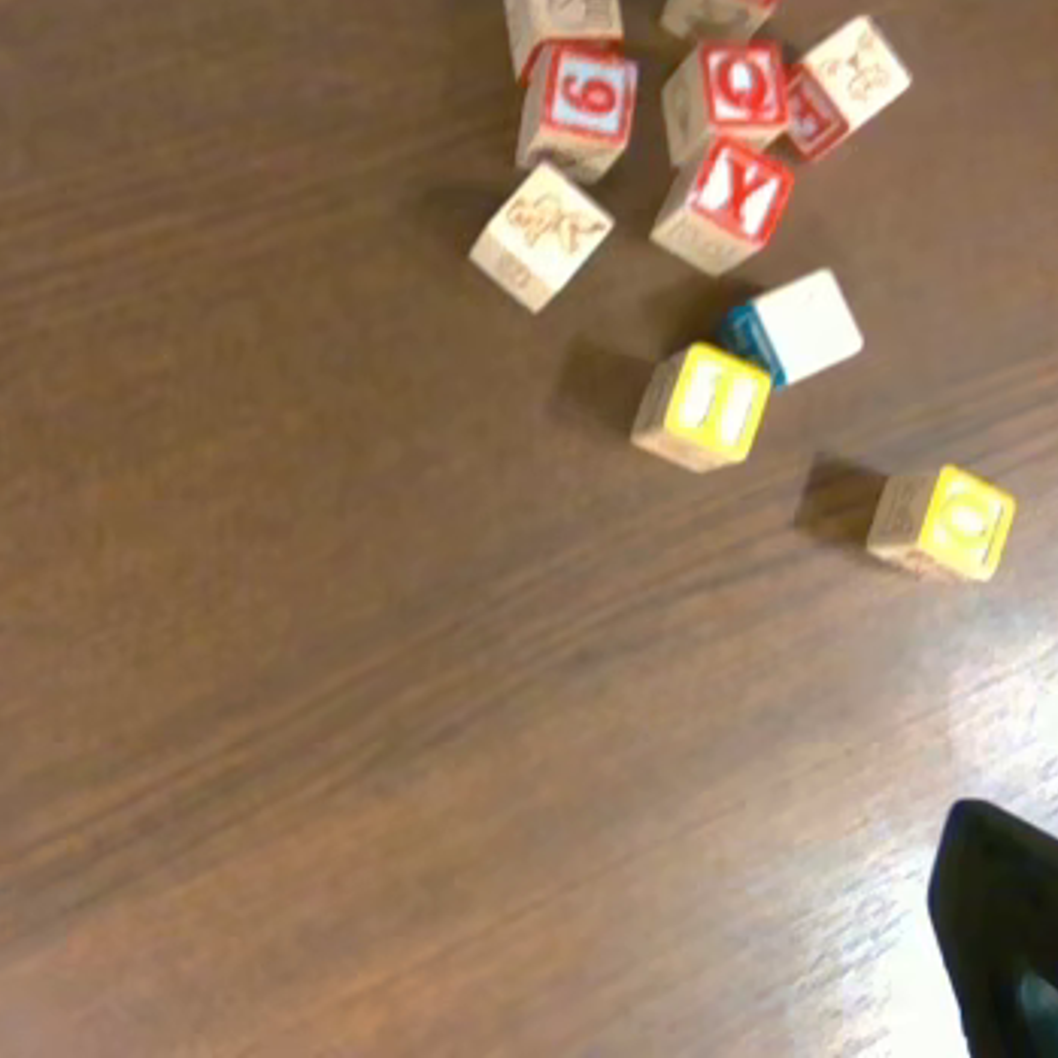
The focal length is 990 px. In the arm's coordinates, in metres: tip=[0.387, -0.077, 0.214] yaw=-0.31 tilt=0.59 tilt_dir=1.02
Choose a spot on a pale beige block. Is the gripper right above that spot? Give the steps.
Pale beige block: at (580, 13)
Going straight down, the gripper lands at: (341, 701)
Error right in the image ≈ 0.070 m
Error up in the image ≈ 0.224 m
Image right, in the arm's axes = (cos(yaw), sin(yaw)) = (cos(-0.31), sin(-0.31)) = (0.952, -0.305)
Image up, in the arm's axes = (-sin(yaw), cos(yaw)) = (0.305, 0.952)
Move = error right × image right + error up × image up = 0.070 × (0.952, -0.305) + 0.224 × (0.305, 0.952) = (0.135, 0.192) m
Target = tip + move = (0.387, -0.077) + (0.135, 0.192) = (0.522, 0.115) m
Length of the move = √(0.135² + 0.192²) = 0.235 m
Lined up (within 0.02 m)? 0.235 ≥ 0.02, so no
